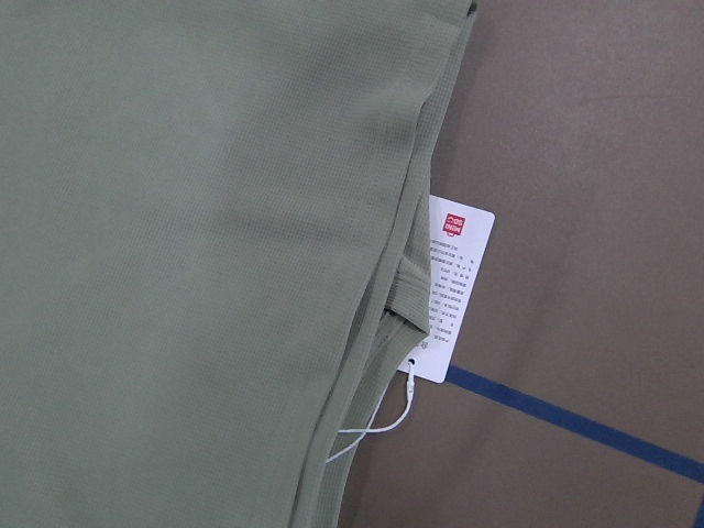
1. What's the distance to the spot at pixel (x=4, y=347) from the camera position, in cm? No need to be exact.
Around 29 centimetres.
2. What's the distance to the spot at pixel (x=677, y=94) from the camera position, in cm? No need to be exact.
Around 29 centimetres.
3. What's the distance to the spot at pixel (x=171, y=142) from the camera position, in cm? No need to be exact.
Around 30 centimetres.
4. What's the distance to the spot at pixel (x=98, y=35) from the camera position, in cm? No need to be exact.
Around 30 centimetres.
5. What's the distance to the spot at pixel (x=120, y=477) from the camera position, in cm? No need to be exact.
Around 28 centimetres.
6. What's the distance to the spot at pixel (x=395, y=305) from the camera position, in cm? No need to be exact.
Around 28 centimetres.
